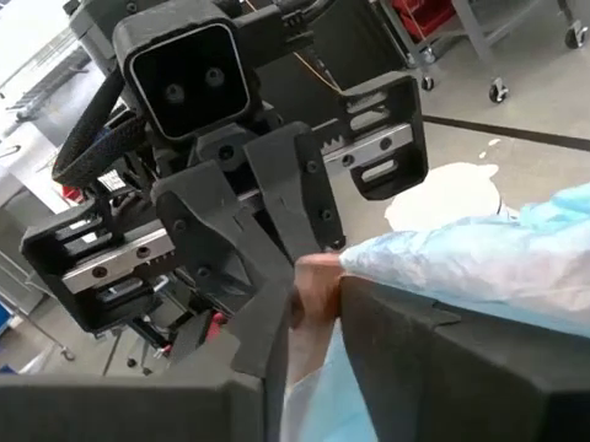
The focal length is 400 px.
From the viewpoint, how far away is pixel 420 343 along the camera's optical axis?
2.62 inches

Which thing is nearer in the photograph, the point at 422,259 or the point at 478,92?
the point at 422,259

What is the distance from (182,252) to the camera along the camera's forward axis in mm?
163

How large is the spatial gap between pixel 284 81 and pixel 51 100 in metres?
2.636

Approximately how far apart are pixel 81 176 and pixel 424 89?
3968mm

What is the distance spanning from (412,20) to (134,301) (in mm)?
4138

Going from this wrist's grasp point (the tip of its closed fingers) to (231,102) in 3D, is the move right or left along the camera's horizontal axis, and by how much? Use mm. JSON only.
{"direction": "left", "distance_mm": 33}

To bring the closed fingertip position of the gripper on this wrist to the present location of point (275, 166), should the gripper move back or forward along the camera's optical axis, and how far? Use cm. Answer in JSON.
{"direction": "forward", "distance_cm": 4.7}

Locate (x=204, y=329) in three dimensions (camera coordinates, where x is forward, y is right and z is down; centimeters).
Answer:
(218.8, -50.5, 60.6)

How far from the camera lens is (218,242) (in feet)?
0.533

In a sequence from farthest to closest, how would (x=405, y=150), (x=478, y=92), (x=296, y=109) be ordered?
(x=296, y=109)
(x=478, y=92)
(x=405, y=150)

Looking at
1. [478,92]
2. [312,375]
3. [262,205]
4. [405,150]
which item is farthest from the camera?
[478,92]

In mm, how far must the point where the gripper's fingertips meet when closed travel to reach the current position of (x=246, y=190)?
74

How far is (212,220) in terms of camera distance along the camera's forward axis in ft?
0.482

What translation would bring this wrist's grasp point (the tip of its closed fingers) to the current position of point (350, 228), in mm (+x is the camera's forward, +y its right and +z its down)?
(2653, 376, 36)

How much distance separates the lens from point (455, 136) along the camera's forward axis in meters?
2.715

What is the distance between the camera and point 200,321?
2.307 m

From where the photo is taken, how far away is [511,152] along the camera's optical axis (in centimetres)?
219.7

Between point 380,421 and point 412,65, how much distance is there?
4.480 m

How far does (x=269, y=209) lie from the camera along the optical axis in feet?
0.478

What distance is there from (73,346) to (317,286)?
5022mm

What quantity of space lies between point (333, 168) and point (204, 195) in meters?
0.065

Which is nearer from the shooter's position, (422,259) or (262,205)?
(422,259)

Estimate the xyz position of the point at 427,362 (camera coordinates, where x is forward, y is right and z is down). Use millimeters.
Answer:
(62, 20, 22)

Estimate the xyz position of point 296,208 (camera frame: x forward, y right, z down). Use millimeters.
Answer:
(144, 0, -5)

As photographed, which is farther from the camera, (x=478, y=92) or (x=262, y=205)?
(x=478, y=92)

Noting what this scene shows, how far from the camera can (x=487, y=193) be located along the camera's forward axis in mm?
382
